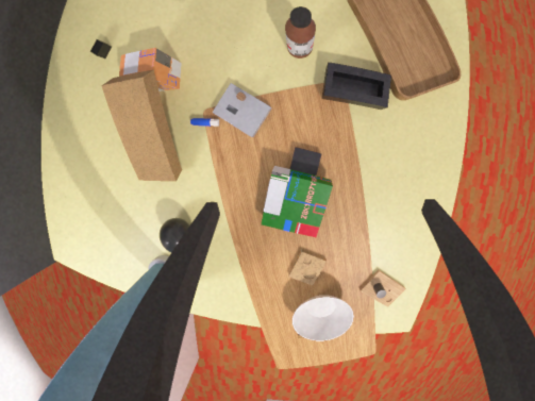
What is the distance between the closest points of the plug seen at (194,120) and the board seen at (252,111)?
0.6cm.
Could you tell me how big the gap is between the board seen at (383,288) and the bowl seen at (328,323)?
4.6cm.
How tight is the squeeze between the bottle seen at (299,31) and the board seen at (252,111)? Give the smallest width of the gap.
10.3cm.
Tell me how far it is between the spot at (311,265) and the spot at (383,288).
16.2cm.
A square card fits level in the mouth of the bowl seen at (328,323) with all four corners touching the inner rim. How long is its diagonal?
12.2cm.
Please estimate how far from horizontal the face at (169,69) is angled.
90°.
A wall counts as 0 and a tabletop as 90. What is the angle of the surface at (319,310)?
90°.
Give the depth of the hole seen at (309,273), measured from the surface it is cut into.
0.4cm.
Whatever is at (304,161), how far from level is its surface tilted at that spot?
0°.
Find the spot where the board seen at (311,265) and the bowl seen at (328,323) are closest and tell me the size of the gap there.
2.3cm.
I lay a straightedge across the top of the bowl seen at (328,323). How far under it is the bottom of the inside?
4.7cm.
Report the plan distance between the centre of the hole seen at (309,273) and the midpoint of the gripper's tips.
23.5cm.
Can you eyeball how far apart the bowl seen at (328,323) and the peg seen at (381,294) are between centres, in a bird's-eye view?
13.0cm.
